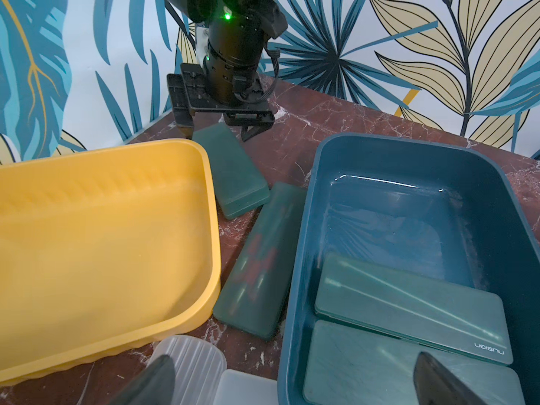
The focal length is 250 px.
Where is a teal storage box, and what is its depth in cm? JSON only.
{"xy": [448, 316], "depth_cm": 26.4}
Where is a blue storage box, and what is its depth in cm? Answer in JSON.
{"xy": [413, 206], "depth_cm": 38.2}
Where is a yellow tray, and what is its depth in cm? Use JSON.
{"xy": [79, 262], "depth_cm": 31.7}
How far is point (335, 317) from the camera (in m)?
0.265
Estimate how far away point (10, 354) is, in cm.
25.7
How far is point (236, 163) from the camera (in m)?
0.366
